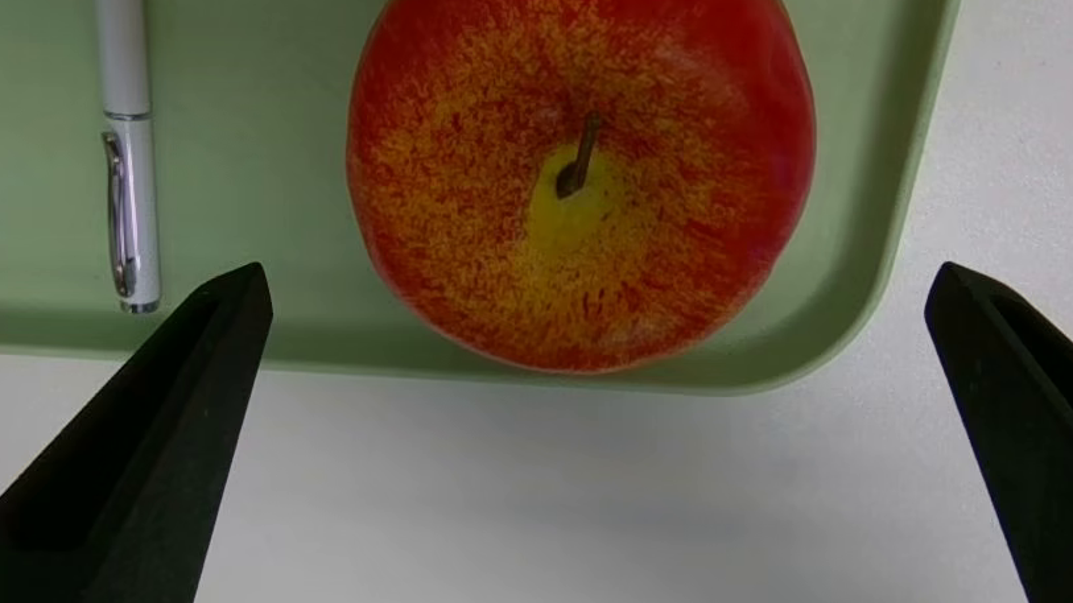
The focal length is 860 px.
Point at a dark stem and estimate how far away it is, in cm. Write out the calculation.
Position in the image: (570, 180)
Edges: (561, 198), (601, 117)
Span in pixels = √((601 - 561)² + (198 - 117)²) = 90 px
Real span ≈ 1.4 cm
Depth = focal length · real span / span in pixels = 860 · 1.4 / 90 = 13.4 cm
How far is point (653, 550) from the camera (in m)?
0.243
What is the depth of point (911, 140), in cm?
18.1
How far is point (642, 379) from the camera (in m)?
0.215
